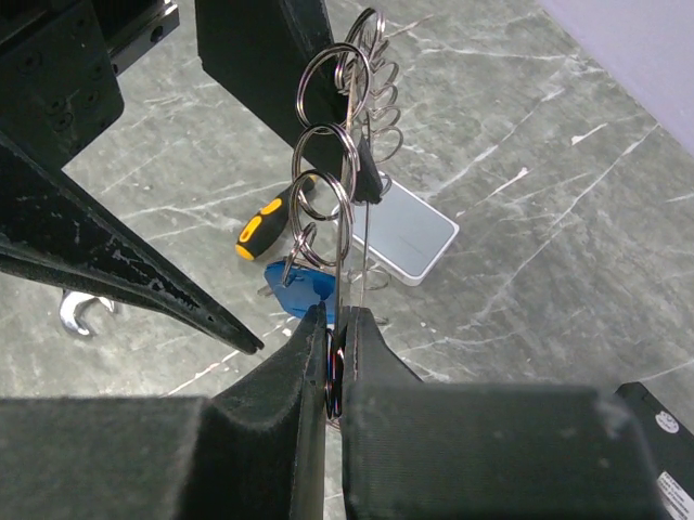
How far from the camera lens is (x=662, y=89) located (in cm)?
48.0

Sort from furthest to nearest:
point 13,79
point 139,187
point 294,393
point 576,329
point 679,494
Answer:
point 139,187
point 576,329
point 679,494
point 13,79
point 294,393

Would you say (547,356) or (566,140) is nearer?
(547,356)

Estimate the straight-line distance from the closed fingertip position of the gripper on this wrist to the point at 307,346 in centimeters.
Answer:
4.4

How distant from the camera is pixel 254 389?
0.268 feet

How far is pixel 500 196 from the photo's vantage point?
0.466m

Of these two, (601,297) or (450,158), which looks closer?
(601,297)

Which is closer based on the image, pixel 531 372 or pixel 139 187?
pixel 531 372

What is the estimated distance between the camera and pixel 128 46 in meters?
0.142

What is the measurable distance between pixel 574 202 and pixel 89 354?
479 mm

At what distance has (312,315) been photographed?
0.431 feet

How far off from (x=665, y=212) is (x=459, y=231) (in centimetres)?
21.1

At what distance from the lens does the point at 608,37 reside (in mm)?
503

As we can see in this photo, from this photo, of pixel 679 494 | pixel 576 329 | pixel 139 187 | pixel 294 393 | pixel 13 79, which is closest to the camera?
pixel 294 393

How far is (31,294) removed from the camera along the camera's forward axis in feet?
1.441

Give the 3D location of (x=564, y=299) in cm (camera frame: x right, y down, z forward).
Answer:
(20.2, 3.7, 43.0)

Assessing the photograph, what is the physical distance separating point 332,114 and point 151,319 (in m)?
0.356

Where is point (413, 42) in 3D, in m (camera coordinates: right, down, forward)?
(0.076, -0.248, 0.532)

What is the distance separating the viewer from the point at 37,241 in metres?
0.096

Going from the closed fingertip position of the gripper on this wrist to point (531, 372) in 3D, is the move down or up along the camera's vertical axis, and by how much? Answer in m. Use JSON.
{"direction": "down", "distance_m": 0.081}

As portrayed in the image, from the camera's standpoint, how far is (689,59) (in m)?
0.437

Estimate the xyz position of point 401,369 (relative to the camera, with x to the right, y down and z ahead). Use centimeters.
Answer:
(1.1, 2.1, 9.2)

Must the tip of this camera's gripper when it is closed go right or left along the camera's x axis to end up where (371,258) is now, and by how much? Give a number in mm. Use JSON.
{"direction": "right", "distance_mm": 24}

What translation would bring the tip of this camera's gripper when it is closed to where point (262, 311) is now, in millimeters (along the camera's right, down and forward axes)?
(-75, 29, 281)

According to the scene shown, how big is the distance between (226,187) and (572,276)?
347mm

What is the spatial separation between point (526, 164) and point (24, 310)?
1.648ft

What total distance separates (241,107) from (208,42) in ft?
1.235
